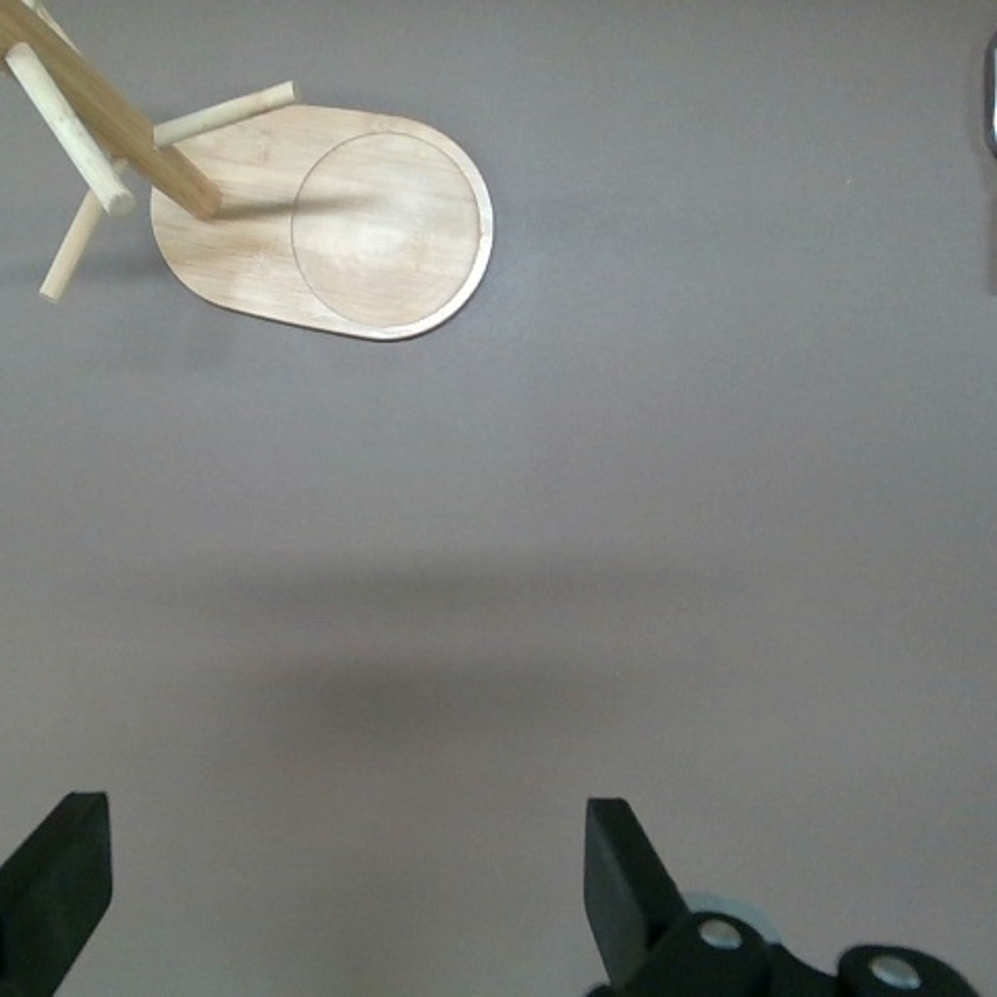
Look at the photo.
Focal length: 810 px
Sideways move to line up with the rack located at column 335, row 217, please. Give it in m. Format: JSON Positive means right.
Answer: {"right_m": -0.032}
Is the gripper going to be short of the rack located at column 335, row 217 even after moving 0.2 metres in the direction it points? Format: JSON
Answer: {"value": true}
